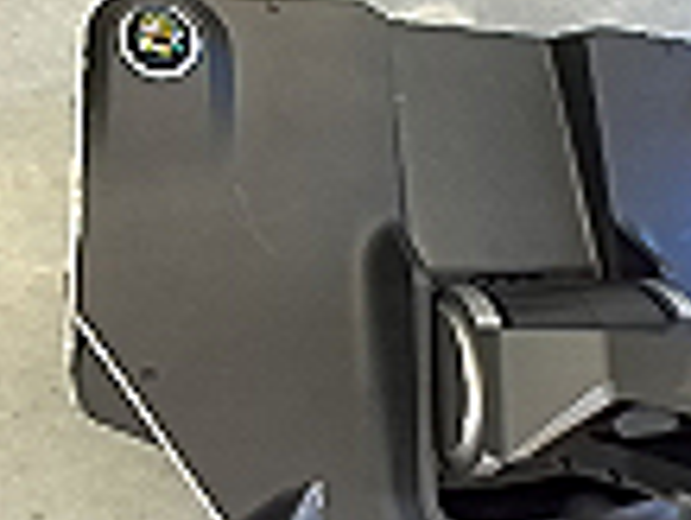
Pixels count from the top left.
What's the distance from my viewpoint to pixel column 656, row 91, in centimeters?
51.5
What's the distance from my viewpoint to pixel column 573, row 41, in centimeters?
52.6
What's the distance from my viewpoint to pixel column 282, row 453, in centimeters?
39.0
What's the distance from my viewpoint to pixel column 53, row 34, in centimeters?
69.1
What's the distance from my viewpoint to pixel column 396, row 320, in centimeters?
41.1
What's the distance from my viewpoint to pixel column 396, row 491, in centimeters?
39.1
